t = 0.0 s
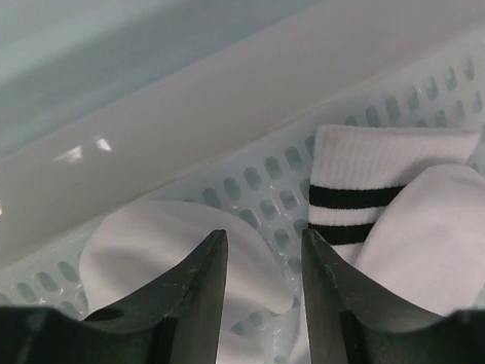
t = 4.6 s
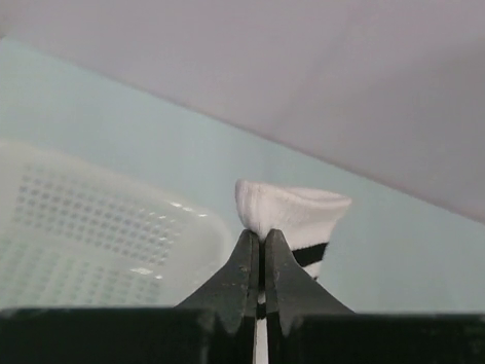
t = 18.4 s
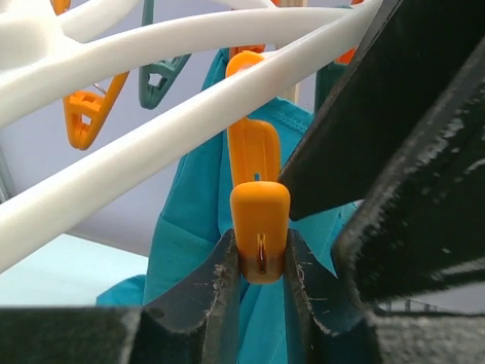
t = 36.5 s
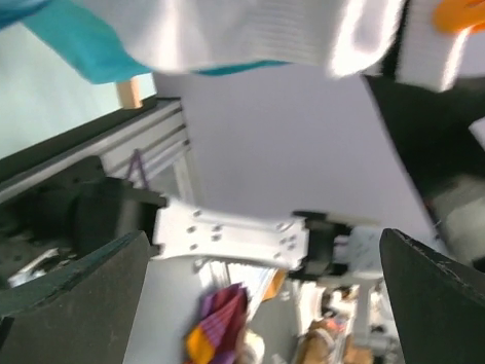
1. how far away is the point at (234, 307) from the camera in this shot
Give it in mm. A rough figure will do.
Around 800 mm.
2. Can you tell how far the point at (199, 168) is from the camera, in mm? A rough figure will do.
739 mm.
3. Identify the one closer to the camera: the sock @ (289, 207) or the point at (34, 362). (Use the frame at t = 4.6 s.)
The point at (34, 362) is closer to the camera.
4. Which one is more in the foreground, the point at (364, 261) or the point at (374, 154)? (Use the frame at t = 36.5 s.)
The point at (364, 261) is closer to the camera.
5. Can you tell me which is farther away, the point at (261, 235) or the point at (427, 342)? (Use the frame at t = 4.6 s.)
The point at (261, 235) is further away.
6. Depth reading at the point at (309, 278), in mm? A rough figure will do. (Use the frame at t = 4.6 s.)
That's 97 mm.
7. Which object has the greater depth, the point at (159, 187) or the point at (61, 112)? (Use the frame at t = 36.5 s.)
The farther one is the point at (159, 187).
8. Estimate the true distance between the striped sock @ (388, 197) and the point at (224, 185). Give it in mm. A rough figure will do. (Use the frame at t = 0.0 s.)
Roughly 72 mm.
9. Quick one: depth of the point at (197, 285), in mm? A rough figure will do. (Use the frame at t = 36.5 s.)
Estimated at 761 mm.
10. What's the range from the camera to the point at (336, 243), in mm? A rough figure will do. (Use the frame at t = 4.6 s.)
625 mm or so.
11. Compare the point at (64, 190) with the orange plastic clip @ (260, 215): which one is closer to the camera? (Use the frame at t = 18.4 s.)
The point at (64, 190) sits closer.
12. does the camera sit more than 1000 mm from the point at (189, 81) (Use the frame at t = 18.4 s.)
no
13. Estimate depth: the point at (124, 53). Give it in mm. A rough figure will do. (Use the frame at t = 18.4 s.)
Looks like 123 mm.
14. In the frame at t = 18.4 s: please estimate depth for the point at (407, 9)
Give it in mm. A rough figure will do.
Roughly 101 mm.
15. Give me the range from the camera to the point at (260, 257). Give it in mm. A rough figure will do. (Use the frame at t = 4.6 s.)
118 mm, roughly.
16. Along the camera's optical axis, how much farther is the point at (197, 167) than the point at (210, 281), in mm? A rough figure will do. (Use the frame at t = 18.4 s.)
191 mm more distance.
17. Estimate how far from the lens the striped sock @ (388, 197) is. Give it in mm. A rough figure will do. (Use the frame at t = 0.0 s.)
Around 173 mm.
